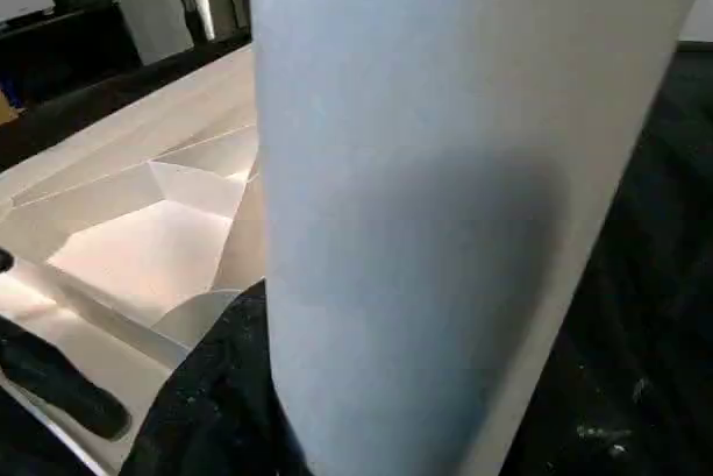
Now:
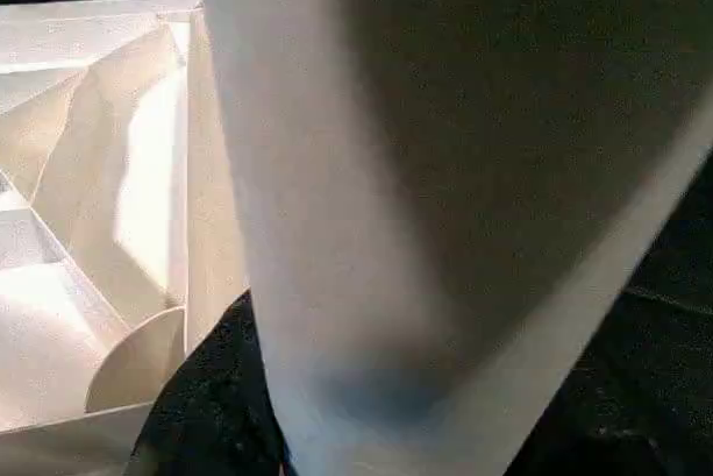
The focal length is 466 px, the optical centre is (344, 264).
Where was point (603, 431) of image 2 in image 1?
on the gripper
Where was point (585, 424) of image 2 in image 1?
on the gripper
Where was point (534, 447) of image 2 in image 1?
on the gripper
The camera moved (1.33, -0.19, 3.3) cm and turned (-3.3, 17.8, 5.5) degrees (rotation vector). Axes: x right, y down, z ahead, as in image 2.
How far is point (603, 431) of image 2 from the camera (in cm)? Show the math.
In image 1: it moves with the camera, so can't triangulate
Depth ≈ 6.5 cm
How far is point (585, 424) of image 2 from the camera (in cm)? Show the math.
In image 1: it moves with the camera, so can't triangulate
Depth ≈ 6.6 cm
